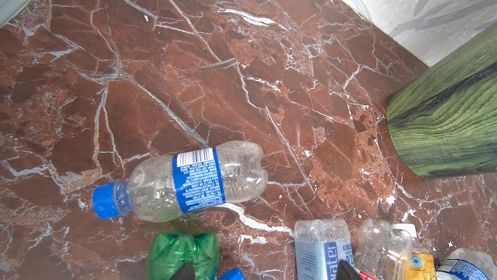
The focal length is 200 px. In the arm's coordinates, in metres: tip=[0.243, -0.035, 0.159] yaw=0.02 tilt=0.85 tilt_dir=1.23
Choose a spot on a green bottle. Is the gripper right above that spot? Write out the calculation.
Green bottle: at (178, 253)
Going straight down, the gripper lands at: (219, 252)
Gap right in the image ~ -0.036 m
Gap up in the image ~ 0.002 m
Image right, in the arm's axes = (cos(yaw), sin(yaw)) = (cos(0.02), sin(0.02)) = (1.000, 0.020)
Image up, in the arm's axes = (-sin(yaw), cos(yaw)) = (-0.020, 1.000)
Move = gap right * image right + gap up * image up = -0.036 * (1.000, 0.020) + 0.002 * (-0.020, 1.000) = (-0.036, 0.001) m
New position = tip + move = (0.243, -0.035) + (-0.036, 0.001) = (0.207, -0.034) m
Distance to move = sqrt((-0.036)**2 + 0.001**2) = 0.036 m
Lined up (within 0.02 m)? 0.036 >= 0.02, so no
